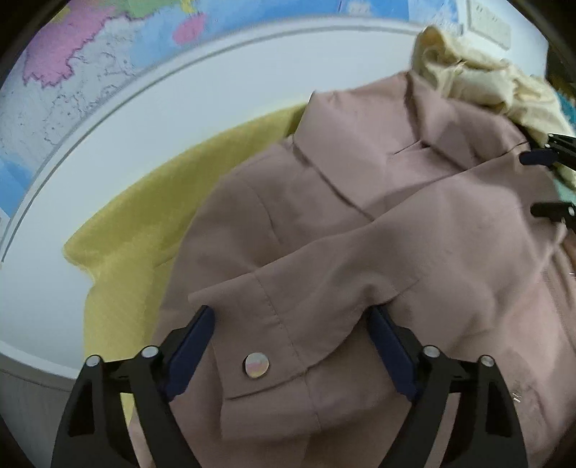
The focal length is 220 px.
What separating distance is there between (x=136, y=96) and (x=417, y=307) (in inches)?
11.25

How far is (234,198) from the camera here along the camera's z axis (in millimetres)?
162

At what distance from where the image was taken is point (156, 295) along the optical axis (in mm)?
185

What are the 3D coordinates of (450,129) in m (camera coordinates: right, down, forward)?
(0.186, -0.136, 0.174)

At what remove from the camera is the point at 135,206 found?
0.719ft

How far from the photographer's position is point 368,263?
11.5 cm

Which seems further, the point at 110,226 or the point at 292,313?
the point at 110,226

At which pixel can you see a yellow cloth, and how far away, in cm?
[151, 230], 23.7 cm

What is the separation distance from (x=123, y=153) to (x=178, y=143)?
0.067 m

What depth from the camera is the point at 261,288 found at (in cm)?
12.4

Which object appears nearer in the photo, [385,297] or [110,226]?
[385,297]

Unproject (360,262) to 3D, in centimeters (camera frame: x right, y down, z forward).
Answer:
(4.0, 0.7, 11.6)

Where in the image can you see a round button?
(256, 364)

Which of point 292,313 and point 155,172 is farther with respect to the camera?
point 155,172

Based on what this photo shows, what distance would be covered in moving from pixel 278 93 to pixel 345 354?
0.250 meters

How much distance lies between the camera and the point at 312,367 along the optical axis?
0.103 metres

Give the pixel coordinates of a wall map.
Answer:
[90,54]

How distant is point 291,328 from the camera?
112 millimetres

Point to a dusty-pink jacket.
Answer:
(396, 223)

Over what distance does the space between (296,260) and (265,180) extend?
0.255 feet

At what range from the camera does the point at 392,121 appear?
201 mm
